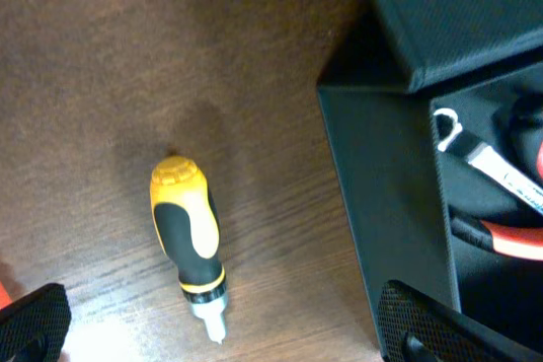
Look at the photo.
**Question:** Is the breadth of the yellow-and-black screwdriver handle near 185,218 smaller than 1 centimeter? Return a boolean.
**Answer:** false

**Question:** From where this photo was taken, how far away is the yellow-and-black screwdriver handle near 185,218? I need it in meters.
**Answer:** About 0.15 meters.

